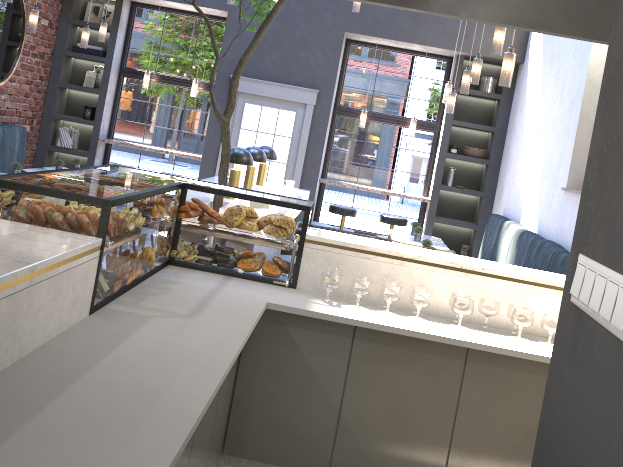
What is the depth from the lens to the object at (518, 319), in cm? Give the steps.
Edge pixels: (519, 305), (519, 337)
Actual span across the line of sight ≈ 16.8 cm
Apparent span = 337 - 305 = 32 px
Focal length ≈ 890 px
Distance = focal length · actual span / apparent span = 890 · 16.8 / 32 = 467.2 cm
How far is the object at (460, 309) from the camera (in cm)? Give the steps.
Edge pixels: (460, 293), (460, 326)
Actual span across the line of sight ≈ 17.1 cm
Apparent span = 326 - 293 = 33 px
Distance = focal length · actual span / apparent span = 890 · 17.1 / 33 = 461.2 cm
